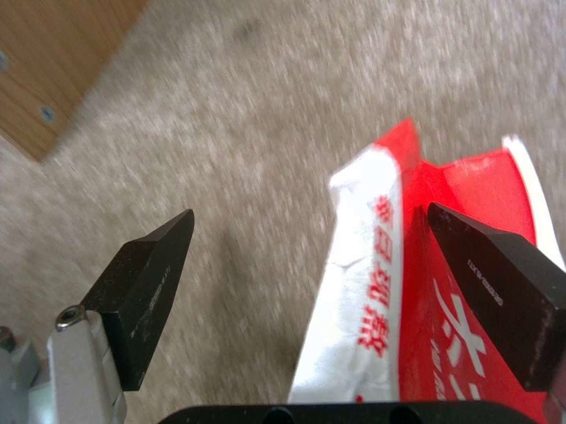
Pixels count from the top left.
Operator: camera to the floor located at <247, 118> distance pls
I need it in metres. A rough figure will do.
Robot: I'd say 0.17 m.
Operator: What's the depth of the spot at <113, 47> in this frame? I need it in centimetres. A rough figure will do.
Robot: Its depth is about 20 cm.
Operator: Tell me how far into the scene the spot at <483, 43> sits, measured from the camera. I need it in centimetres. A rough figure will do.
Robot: I'd estimate 17 cm.
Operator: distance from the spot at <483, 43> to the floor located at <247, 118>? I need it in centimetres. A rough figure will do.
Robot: Estimated: 15 cm.
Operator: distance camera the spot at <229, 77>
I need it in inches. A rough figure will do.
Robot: The depth is 7 in.
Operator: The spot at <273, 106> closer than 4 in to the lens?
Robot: no
